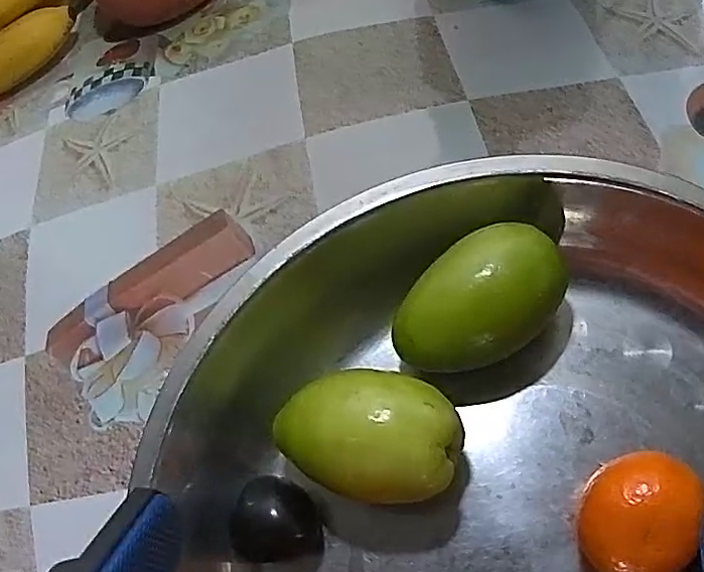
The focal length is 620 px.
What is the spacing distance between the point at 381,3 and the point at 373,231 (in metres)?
0.149

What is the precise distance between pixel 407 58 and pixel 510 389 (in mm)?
151

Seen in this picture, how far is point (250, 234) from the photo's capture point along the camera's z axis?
23.3cm

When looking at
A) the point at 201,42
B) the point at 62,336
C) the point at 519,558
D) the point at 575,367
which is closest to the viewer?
the point at 519,558

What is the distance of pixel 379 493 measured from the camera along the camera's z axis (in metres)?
0.160

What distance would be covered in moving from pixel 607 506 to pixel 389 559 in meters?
0.069

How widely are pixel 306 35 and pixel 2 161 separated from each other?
17.1 centimetres

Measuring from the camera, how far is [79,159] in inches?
10.71

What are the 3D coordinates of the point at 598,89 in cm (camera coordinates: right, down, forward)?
(10.0, -8.3, 23.2)

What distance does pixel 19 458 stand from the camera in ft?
0.703

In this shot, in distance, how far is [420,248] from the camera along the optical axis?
0.196 meters

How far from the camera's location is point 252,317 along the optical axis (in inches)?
7.33

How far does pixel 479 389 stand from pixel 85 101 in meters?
0.244

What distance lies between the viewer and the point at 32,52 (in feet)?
0.982

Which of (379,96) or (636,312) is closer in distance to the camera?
(636,312)

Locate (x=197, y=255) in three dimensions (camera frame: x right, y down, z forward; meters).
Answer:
(-0.060, -0.012, 0.234)

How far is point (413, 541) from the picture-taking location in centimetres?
17.4

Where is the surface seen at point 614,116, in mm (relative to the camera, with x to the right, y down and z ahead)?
(103, -70, 225)

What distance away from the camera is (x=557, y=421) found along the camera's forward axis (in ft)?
0.593

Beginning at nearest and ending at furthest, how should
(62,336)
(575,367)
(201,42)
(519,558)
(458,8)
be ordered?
(519,558) < (575,367) < (62,336) < (458,8) < (201,42)

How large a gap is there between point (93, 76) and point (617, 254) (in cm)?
27.4

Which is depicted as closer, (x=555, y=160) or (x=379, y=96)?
(x=555, y=160)
